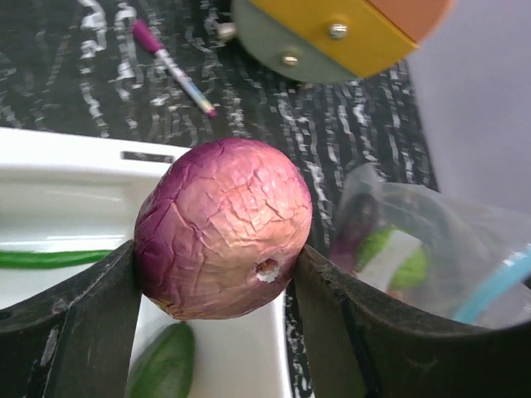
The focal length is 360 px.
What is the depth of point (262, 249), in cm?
11.6
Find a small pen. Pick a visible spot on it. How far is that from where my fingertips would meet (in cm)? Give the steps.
Where the fingertips would meet: pixel (218, 247), depth ≈ 14.9 cm
Small pen: pixel (143, 33), depth ≈ 41.2 cm
Forward = object depth - fingertip depth = 41.2 - 14.9 = 26.3 cm
Right of the fingertips ≈ -9.1 cm
Down from the fingertips ≈ -21.4 cm
Total distance = √(forward² + right² + down²) = √(26.3² + (-9.1)² + (-21.4)²) = 35.1 cm
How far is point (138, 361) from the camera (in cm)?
32.5
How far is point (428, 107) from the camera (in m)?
0.82
